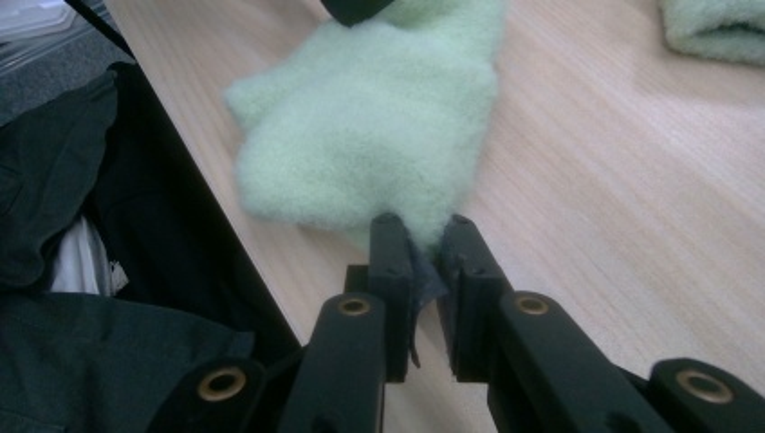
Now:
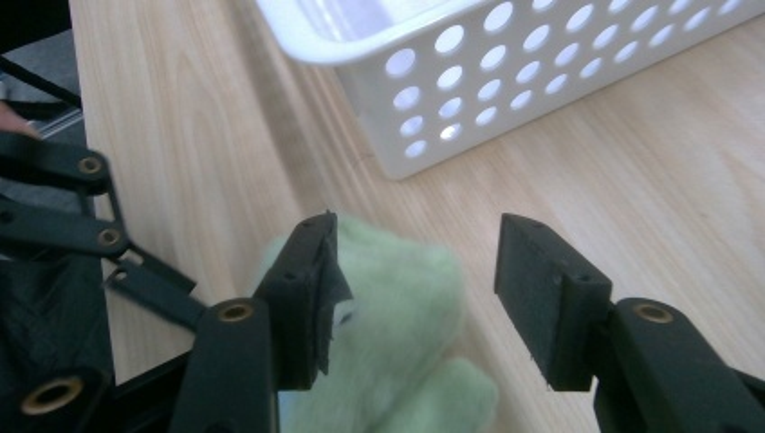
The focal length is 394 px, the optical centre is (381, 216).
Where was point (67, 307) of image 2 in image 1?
[22, 145]
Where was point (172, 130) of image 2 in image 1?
out of view
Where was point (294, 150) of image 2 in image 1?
out of view
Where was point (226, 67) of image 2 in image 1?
out of view
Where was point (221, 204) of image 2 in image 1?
out of view
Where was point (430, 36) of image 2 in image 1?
out of view
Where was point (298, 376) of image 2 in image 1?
on the gripper
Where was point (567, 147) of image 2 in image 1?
out of view
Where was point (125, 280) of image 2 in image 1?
moved
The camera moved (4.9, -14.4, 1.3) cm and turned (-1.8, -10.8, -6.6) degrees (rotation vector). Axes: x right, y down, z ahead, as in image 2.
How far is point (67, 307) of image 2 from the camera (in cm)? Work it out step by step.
Match in image 1: (22, 145)
Lens distortion: small
Corrected for the turn = (22, 145) rotated by (1.8, 10.8, 6.6) degrees = (147, 110)
Parallax in y = 110 - 307 = -197 px
Pixels from centre = 110 - 216 = -106 px
Depth = (focal length · move down - pixels from centre · move ahead) / parallax = (394 · (-14.4) - (-106) · 1.3) / (-197) = (-5673.6 - (-137.8)) / (-197) = -5535.8 / (-197) = 28.1 cm
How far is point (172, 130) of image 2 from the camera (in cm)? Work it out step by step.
Match in image 1: out of view, so can't triangulate
Depth by eye ≈ 21.1 cm
